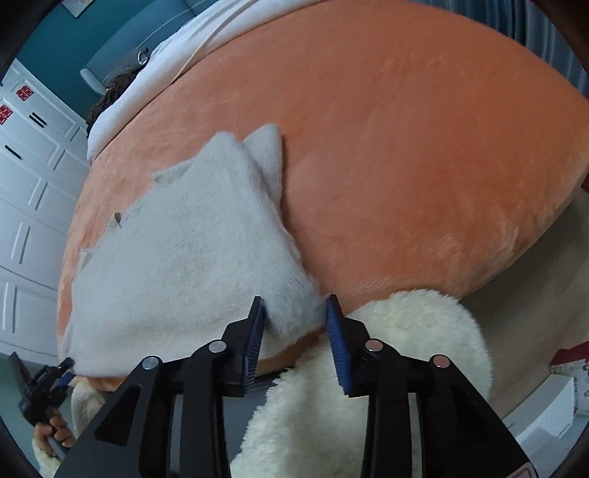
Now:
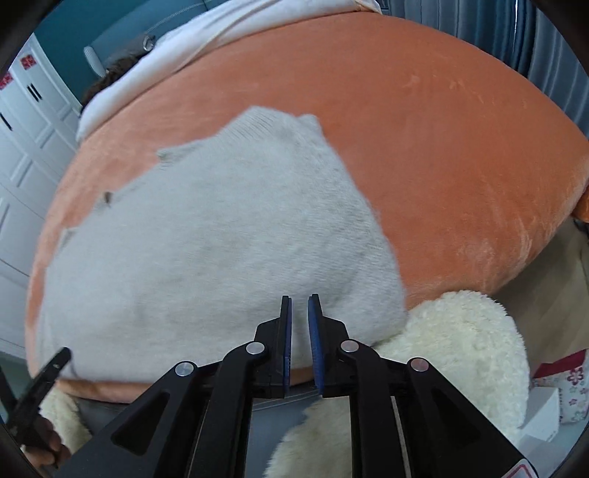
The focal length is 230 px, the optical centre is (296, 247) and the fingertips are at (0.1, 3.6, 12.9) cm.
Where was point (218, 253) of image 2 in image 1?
[195, 267]
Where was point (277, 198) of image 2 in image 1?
[232, 223]
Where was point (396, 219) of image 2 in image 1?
[343, 222]
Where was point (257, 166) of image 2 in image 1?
[218, 194]
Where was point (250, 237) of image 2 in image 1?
[216, 255]
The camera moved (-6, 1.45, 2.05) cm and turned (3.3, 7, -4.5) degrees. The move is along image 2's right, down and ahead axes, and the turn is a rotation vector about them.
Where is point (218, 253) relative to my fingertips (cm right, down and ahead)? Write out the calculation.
Match in image 1: (195, 267)
Lens distortion: too large to triangulate
Depth ≈ 15.7 cm
Right of the camera ≈ -5.5 cm
Down from the camera ≈ 0.4 cm
Offset = (right, down, depth) - fingertips = (-5.5, 0.4, 15.7) - (0.1, 3.6, 12.9) = (-5.6, -3.2, 2.8) cm
Between the fingers? no
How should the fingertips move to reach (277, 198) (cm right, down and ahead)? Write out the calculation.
Match in image 1: (232, 223)
Lens distortion: small
Without the rotation = (232, 223) rotated by (-3.3, -7, 4.5) degrees = (203, 229)
Parallax in x = 203 - 277 = -74 px
Pixels from centre = 203 - 296 = -93 px
Depth = (focal length * move right - pixels from centre * move ahead) / parallax = (230 * (-6) - (-93) * 2.05) / (-74) = (-1380 - (-190.65)) / (-74) = -1189.35 / (-74) = 16.1 cm
Right of the camera = (x - centre x) * depth / focal length = (277 - 296) * 16.1 / 230 = -1.3 cm
Down from the camera = (y - centre y) * depth / focal length = (198 - 247) * 16.1 / 230 = -3.4 cm
Offset = (right, down, depth) - fingertips = (-1.3, -3.4, 16.1) - (0.1, 3.6, 12.9) = (-1.4, -7.0, 3.2) cm
Between the fingers? no
